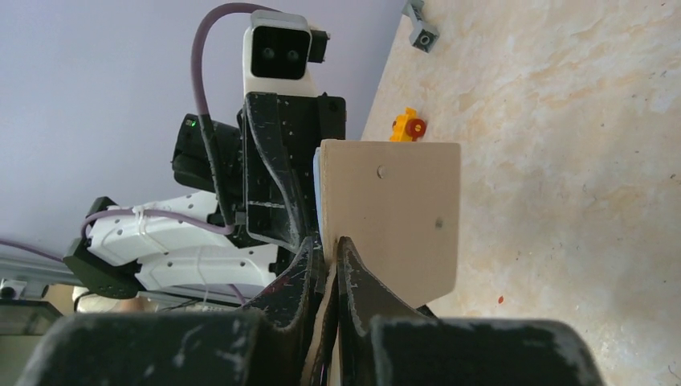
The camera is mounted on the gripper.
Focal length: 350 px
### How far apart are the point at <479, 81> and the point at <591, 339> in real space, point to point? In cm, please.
That's roughly 29.7cm.

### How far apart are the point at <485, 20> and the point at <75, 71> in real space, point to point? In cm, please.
That's roughly 69.2cm.

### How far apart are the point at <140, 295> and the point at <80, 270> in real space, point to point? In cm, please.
That's roughly 36.1cm.

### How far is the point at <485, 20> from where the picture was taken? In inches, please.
The depth is 17.1in.

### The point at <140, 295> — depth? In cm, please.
Looks like 74.1cm.

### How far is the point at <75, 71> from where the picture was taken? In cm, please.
I'd estimate 62.4cm.

